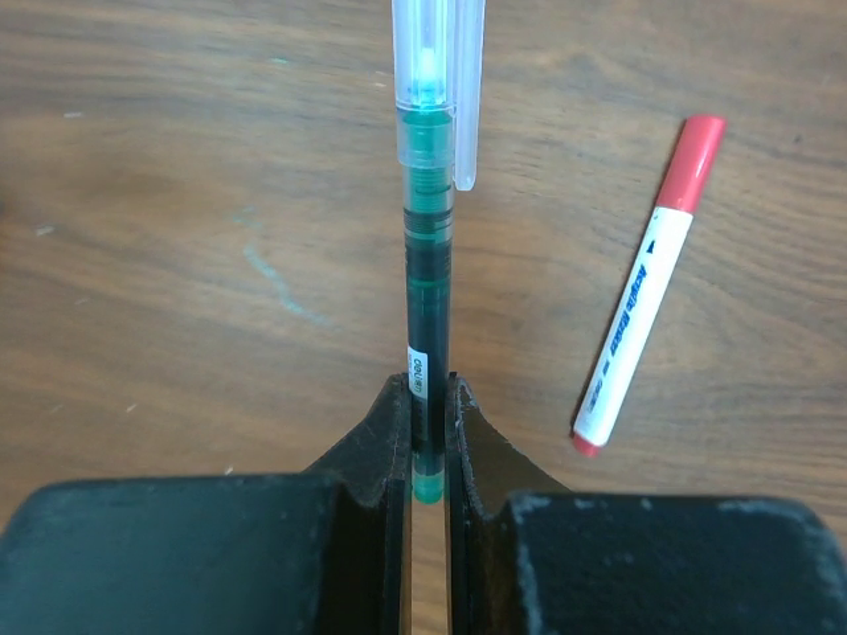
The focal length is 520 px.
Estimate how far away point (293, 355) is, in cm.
20.5
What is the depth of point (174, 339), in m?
0.209
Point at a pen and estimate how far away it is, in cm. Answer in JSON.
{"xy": [698, 144], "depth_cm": 16.5}
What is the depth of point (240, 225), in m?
0.195
